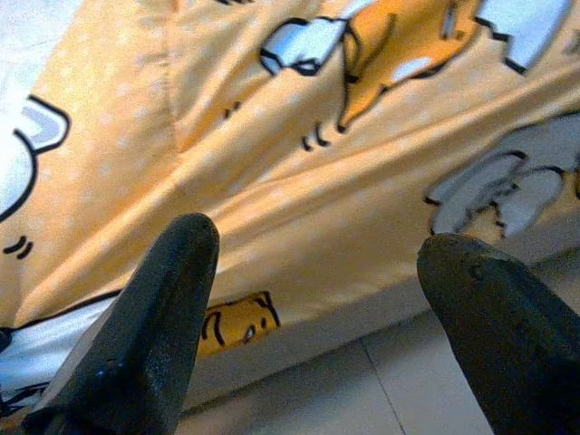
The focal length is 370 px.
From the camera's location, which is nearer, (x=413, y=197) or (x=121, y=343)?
(x=121, y=343)

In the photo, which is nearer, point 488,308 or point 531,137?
point 488,308

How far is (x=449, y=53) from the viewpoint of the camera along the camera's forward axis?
0.308m

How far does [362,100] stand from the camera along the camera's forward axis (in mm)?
302

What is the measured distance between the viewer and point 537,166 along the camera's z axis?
0.364m

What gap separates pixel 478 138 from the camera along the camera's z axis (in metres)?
0.333

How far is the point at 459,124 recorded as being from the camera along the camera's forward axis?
1.054ft

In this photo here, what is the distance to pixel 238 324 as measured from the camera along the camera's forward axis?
0.377 metres

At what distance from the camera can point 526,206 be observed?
39.6 cm

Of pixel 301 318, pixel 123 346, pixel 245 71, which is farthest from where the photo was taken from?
pixel 301 318

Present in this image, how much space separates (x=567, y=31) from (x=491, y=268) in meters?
0.346

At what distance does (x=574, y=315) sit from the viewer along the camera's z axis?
64 mm

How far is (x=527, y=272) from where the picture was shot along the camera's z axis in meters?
0.075

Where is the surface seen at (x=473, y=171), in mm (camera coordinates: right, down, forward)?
(178, -42, 354)

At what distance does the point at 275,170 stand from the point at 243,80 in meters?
0.076

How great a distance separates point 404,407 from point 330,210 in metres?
0.518

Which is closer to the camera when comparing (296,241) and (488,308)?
(488,308)

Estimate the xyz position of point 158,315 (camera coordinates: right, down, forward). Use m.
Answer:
(-0.023, 0.017, 0.063)

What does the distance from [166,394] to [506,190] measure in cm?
40.2

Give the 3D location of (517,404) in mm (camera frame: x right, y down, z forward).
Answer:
(42, 35, 68)

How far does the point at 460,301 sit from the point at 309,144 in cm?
22.9

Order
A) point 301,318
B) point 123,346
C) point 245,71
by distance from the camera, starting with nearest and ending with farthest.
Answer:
point 123,346
point 245,71
point 301,318

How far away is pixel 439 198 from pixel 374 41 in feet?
0.538
